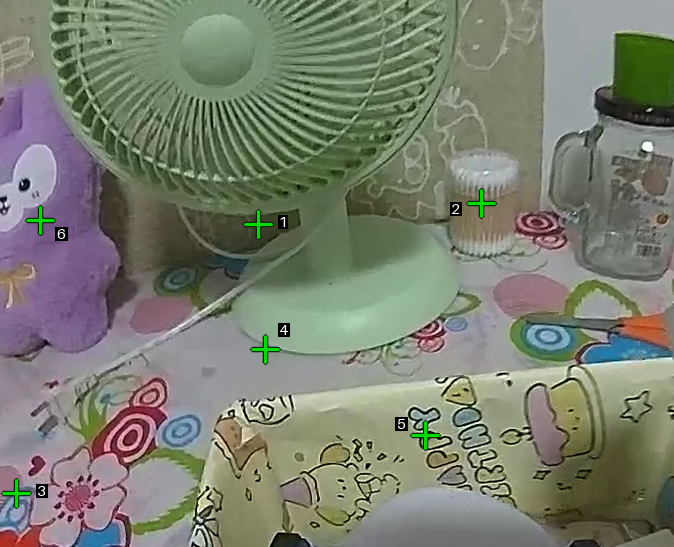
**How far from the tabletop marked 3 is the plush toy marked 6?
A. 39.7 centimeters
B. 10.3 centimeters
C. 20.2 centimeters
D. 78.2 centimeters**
C

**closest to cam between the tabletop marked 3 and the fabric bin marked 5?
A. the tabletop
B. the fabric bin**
B

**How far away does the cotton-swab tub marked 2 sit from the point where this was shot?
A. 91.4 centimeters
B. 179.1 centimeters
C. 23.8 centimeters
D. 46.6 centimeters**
D

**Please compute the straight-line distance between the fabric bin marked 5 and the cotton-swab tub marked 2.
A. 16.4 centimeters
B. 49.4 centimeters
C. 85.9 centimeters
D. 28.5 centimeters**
D

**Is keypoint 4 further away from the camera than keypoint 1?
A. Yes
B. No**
B

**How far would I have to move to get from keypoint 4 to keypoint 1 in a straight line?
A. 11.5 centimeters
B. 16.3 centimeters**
B

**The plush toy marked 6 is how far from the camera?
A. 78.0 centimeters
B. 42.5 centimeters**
B

